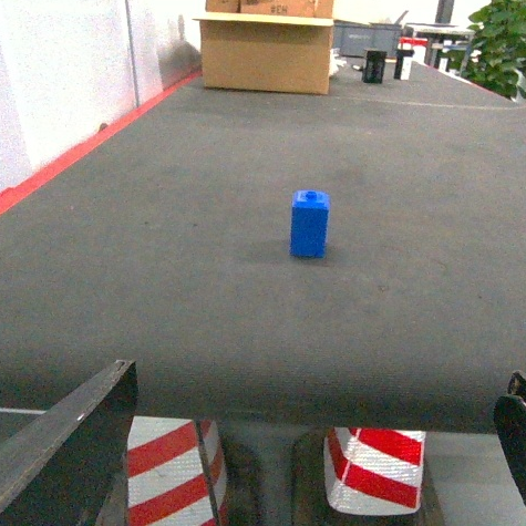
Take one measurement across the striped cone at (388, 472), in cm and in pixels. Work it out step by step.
True size: about 22.4 cm
Endpoints: (326, 469), (422, 475)
Size in pixels = sqrt((422 - 326)^2 + (475 - 469)^2) = 96 px
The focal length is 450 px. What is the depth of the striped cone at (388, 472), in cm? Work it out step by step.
Distance from the camera = focal length * true size / size in pixels = 450 * 22.4 / 96 = 105.0 cm
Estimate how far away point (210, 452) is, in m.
0.901
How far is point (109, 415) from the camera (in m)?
0.087
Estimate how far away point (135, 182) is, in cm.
79.8
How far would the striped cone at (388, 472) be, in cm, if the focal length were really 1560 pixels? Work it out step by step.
Distance from the camera = focal length * true size / size in pixels = 1560 * 22.4 / 96 = 364.0 cm
